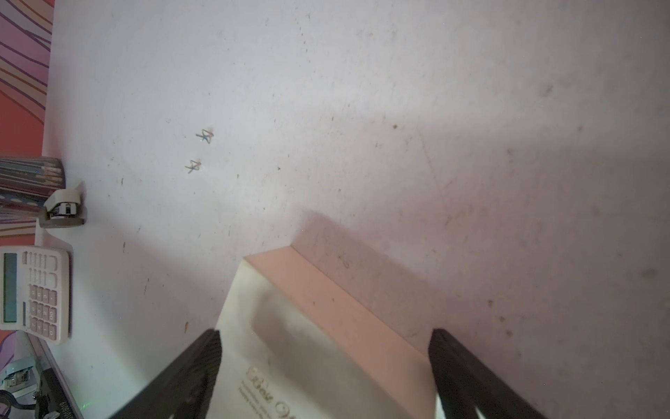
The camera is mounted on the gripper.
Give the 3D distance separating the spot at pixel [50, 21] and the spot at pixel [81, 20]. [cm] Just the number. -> 14.7
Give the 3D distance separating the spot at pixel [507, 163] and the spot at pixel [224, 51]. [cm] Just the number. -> 18.3
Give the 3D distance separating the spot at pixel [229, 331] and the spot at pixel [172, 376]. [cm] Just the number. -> 4.7
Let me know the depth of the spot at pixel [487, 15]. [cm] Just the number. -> 9.4
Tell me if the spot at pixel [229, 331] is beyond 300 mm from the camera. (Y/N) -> N
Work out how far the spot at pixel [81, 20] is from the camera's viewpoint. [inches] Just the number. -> 12.1
